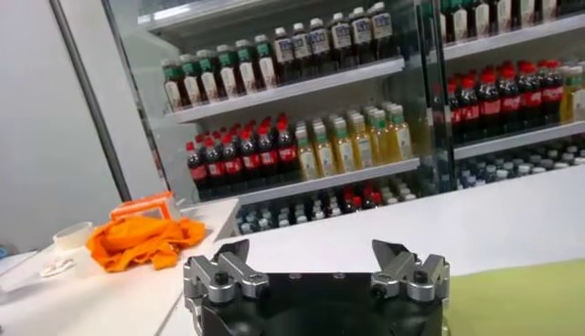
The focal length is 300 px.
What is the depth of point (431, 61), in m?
0.94
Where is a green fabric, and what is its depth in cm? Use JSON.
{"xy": [521, 301], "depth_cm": 32.6}
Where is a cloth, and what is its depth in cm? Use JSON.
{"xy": [132, 240], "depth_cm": 66.2}
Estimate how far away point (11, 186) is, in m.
1.79
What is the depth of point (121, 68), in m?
1.63
